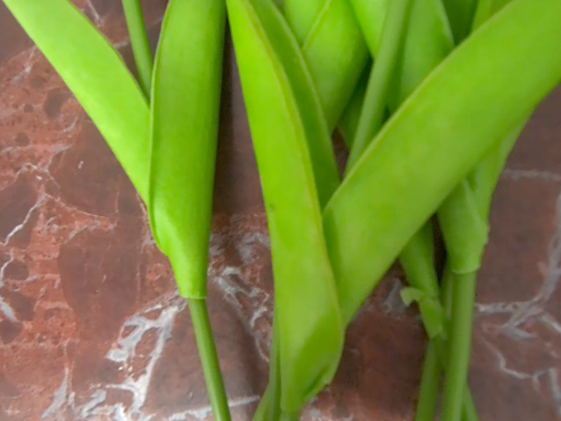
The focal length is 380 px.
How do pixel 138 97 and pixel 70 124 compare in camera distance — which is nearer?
pixel 138 97

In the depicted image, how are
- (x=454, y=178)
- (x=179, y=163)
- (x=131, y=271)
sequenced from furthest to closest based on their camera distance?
1. (x=131, y=271)
2. (x=179, y=163)
3. (x=454, y=178)

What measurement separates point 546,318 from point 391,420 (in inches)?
1.99

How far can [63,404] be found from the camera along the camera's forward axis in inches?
4.92

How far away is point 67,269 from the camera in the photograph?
0.127 metres

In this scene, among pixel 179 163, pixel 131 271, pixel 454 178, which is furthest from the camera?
pixel 131 271

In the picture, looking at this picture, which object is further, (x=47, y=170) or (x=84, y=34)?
(x=47, y=170)

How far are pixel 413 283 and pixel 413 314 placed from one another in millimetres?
13

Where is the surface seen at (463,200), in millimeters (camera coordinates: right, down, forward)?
(41, -2, 88)

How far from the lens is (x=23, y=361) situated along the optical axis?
12.8cm

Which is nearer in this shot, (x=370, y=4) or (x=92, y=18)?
(x=370, y=4)

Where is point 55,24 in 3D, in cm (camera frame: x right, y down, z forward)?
(-6.3, -4.8, 10.4)

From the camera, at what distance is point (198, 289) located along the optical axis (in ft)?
0.343

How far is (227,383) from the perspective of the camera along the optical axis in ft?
0.386

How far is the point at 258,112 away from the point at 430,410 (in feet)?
0.295

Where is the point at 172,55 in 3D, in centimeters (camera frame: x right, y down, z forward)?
(-3.1, -4.0, 10.7)

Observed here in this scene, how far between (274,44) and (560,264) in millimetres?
94

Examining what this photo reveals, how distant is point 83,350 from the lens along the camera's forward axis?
12.5cm

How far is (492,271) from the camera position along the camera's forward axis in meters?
0.109

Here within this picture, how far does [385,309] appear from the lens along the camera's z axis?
112 mm

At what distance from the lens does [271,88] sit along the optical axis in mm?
86

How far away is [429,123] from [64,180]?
0.384 ft
